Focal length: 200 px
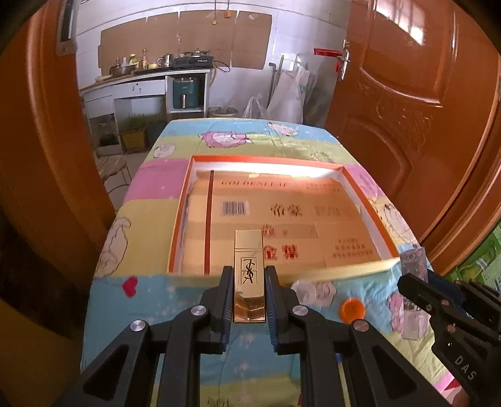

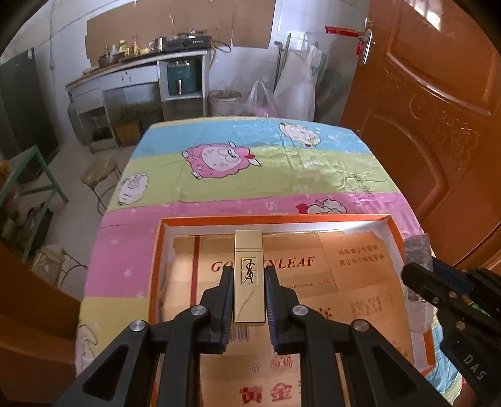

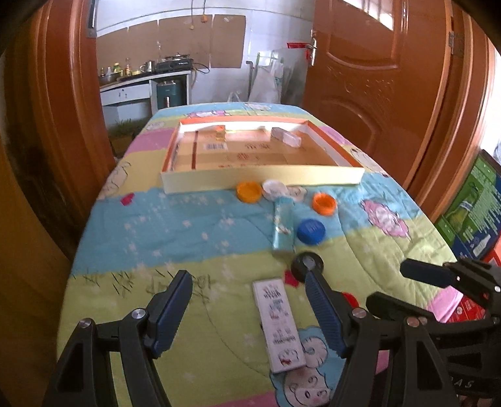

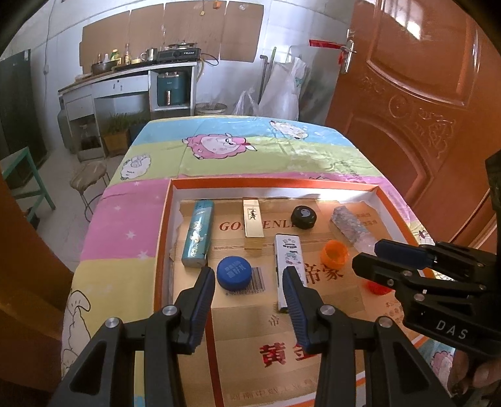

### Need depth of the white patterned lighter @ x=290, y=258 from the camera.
Approx. 17.5 cm

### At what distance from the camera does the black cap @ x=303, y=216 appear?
Approx. 22.4 cm

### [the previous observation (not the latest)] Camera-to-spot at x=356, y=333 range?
Approx. 5.9 cm

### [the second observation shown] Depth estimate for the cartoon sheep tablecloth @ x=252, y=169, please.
Approx. 32.2 cm

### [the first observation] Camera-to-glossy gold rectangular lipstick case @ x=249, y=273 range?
Approx. 11.0 cm

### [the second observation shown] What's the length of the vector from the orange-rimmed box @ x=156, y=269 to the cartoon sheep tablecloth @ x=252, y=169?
Approx. 21.4 cm

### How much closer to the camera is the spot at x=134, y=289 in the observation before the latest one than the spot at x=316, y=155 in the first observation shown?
33.2 cm

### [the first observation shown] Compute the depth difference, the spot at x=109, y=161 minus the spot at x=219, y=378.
Approx. 91.3 cm

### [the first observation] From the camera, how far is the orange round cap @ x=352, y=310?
Approx. 18.6 cm

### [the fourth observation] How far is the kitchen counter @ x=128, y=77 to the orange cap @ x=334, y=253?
Approx. 160.4 cm

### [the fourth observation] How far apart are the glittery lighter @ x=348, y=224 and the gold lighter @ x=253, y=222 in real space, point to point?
Approx. 11.5 cm

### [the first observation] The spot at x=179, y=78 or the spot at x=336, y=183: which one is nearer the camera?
The spot at x=336, y=183

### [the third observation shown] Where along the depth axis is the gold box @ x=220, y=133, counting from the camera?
Approx. 35.8 cm

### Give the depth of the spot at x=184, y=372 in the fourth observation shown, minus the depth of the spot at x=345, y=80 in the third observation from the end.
-97.6 cm

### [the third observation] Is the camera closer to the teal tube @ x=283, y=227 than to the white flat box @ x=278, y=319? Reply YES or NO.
NO

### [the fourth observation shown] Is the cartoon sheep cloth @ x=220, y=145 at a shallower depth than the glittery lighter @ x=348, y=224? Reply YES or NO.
NO

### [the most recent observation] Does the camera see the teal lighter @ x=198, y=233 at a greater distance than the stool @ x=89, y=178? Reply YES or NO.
NO

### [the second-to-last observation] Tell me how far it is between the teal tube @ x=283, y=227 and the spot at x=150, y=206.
Approx. 16.0 cm

